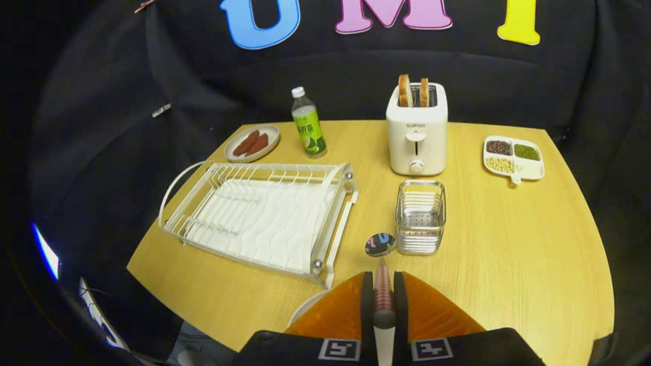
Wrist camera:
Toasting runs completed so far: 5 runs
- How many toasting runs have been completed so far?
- 5 runs
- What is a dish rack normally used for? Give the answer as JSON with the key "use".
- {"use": "holding washed dishes while they drain and dry"}
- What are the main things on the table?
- Toaster with bread, bottle, dish rack, plates, metal basket, divided dish
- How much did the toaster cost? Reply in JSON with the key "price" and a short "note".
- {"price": null, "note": "The photo can't show what the toaster cost."}
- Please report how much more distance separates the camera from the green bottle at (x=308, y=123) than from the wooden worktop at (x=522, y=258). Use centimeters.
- 29.0 centimeters.
